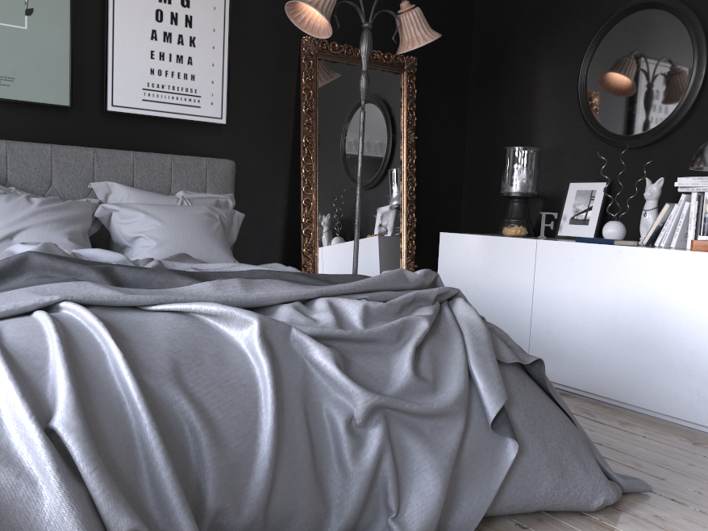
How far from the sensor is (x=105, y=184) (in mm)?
4143

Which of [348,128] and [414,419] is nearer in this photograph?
[414,419]

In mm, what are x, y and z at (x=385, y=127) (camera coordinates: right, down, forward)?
(231, -1026, 5359)

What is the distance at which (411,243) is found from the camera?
215 inches

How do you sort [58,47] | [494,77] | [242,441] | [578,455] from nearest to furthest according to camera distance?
[242,441] < [578,455] < [58,47] < [494,77]

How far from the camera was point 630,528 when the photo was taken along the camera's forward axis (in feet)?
7.66

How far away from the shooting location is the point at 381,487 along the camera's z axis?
2073 mm

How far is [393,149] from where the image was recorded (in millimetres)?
5399

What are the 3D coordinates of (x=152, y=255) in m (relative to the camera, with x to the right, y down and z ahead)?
(-1.06, -0.05, 3.76)

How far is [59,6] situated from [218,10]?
966mm

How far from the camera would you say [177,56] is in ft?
14.8

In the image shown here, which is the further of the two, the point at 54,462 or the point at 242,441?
the point at 242,441

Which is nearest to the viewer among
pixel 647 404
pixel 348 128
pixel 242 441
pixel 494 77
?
pixel 242 441

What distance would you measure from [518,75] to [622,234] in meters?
1.73

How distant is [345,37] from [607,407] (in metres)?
3.10

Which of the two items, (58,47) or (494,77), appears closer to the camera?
(58,47)

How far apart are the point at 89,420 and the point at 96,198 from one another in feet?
9.00

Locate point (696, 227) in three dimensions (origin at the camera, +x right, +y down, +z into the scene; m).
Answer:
(1.82, -0.20, 3.81)

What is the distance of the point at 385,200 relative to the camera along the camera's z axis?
5.36 metres

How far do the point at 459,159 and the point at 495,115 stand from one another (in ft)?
1.53

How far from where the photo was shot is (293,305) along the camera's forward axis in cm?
236

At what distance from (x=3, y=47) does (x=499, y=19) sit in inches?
138

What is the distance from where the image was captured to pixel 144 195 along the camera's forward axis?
4.17 m
